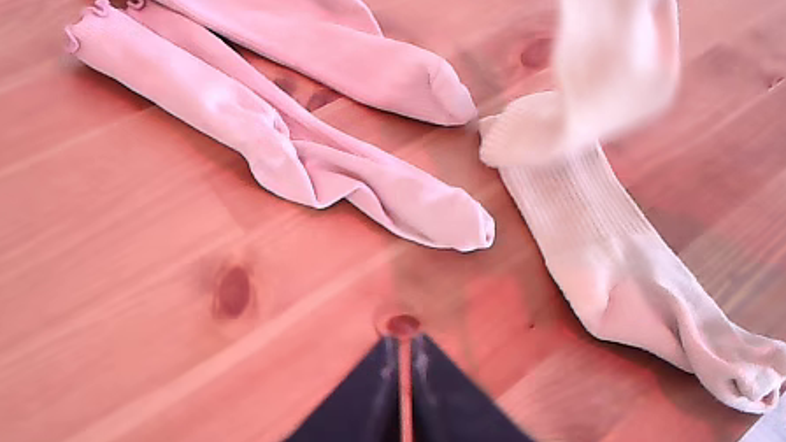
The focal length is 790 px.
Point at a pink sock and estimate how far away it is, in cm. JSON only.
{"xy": [302, 160], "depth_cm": 41.6}
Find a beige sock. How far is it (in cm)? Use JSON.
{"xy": [625, 285], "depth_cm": 40.3}
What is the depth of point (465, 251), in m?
0.40
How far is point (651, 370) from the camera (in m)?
0.41
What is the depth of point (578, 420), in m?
0.38
